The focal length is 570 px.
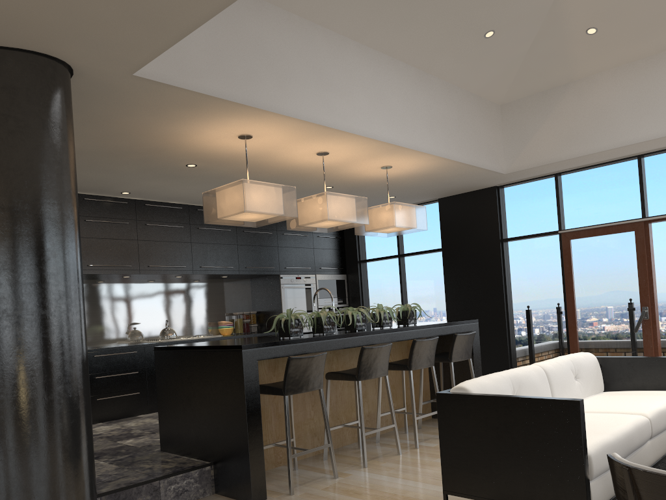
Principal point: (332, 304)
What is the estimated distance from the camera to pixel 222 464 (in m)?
4.07

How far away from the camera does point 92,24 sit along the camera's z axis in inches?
111

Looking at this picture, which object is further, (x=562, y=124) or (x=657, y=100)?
(x=562, y=124)

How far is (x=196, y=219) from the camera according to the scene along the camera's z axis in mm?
7294

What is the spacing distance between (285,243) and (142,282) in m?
2.10

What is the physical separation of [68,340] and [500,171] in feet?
17.2

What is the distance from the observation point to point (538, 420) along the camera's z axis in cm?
286

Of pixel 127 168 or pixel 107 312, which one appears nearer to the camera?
pixel 127 168

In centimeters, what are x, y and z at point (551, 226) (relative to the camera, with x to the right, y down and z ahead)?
(267, -96, 704)

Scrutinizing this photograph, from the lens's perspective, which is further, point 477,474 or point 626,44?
point 626,44

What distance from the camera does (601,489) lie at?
2834 millimetres

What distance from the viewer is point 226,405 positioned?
4.00 metres

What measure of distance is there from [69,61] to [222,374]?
2130mm

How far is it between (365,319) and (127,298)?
361 cm

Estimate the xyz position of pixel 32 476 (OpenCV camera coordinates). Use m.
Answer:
(-1.55, 0.88, 2.96)

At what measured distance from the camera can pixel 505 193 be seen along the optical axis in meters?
7.43

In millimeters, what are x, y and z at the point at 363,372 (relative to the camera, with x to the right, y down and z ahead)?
(250, 542, 4646)

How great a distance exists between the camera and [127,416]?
6.49 metres

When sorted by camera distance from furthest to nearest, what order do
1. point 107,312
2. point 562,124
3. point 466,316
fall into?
point 466,316, point 107,312, point 562,124

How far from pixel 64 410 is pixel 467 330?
404 centimetres

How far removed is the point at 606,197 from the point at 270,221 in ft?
13.3

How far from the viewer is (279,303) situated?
8.27m

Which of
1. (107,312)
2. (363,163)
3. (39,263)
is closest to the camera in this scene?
(39,263)
